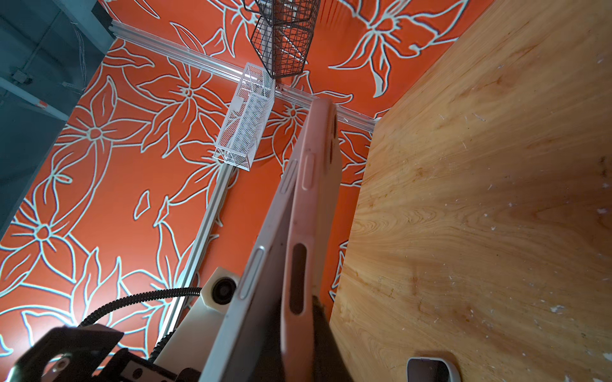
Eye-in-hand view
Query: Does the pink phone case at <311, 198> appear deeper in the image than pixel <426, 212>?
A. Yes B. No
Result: B.
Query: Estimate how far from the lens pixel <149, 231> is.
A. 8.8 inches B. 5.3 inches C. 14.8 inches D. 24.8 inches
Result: D.
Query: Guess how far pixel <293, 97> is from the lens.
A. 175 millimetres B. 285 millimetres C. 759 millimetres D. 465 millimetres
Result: C.
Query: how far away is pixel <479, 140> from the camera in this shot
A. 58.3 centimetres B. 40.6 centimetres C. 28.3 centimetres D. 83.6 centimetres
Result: C.
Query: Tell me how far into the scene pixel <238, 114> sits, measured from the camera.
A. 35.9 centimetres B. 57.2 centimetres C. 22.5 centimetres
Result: B.
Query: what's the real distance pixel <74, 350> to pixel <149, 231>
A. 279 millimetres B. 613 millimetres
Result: B.
